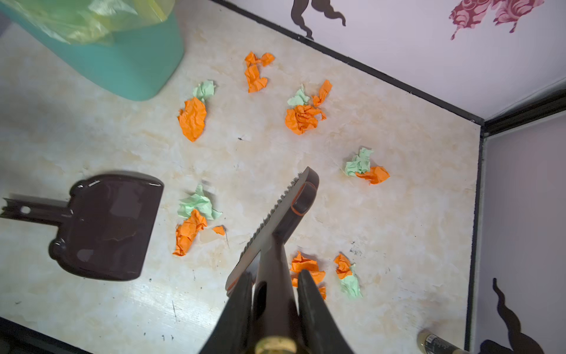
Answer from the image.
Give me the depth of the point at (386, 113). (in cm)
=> 49.8 cm
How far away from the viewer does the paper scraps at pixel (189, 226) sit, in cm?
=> 34.6 cm
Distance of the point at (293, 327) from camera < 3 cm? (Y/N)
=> N
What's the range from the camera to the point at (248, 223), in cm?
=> 39.4 cm
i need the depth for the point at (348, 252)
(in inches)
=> 16.0 in
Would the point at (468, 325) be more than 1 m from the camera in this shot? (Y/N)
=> N
